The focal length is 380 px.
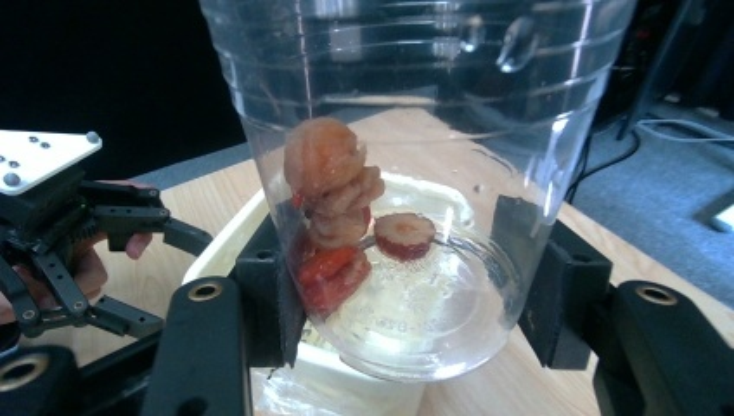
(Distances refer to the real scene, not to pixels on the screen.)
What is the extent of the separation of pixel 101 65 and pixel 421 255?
90.3 centimetres

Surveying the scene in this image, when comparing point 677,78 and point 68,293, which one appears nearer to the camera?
point 68,293

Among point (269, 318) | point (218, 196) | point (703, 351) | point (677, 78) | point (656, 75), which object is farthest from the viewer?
point (677, 78)

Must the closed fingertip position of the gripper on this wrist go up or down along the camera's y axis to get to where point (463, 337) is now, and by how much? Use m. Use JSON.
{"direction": "down", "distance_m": 0.020}

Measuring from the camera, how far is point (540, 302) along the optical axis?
0.261 feet

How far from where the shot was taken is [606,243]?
16.50 inches

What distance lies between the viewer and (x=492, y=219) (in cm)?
6.2

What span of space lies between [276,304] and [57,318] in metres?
0.22

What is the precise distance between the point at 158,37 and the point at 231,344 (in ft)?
2.92

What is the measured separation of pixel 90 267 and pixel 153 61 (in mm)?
660

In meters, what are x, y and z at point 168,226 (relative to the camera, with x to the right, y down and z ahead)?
(-0.149, 0.014, 0.282)

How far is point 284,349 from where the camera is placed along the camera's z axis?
0.254ft

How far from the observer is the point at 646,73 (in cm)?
123.8

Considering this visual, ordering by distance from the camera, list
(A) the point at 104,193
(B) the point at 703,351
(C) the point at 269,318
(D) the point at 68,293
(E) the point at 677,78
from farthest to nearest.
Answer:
(E) the point at 677,78, (A) the point at 104,193, (D) the point at 68,293, (C) the point at 269,318, (B) the point at 703,351

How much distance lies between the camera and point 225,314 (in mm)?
62

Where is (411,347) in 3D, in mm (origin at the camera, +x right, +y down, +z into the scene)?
(9, 29, 77)

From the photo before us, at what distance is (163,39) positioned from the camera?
76.7 cm

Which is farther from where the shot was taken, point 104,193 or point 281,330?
point 104,193

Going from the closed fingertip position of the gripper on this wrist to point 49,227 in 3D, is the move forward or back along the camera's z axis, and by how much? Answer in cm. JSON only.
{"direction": "forward", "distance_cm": 12.8}

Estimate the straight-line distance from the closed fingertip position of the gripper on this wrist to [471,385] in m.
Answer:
0.26

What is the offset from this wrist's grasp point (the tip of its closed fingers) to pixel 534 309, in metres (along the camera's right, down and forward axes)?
(0.028, 0.016, -0.030)

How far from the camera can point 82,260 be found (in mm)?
274

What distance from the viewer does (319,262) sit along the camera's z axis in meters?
0.07

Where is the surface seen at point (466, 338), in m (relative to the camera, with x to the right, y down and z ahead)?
(0.020, 0.027, 0.077)

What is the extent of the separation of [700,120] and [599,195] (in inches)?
29.72

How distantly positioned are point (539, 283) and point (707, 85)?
7.246ft

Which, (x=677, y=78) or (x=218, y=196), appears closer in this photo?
(x=218, y=196)
